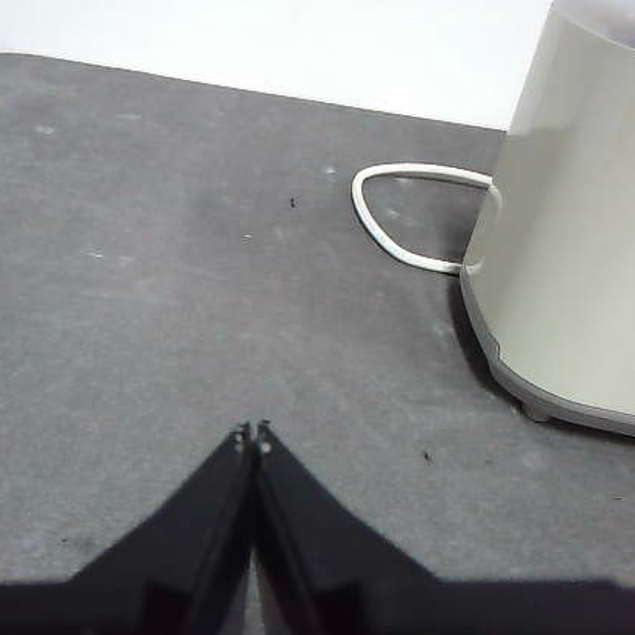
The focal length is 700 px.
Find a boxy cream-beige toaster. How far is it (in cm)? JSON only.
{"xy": [594, 274], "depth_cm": 29.0}
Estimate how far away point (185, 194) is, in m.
0.500
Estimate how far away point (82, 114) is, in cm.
61.1
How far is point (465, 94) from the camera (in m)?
0.744
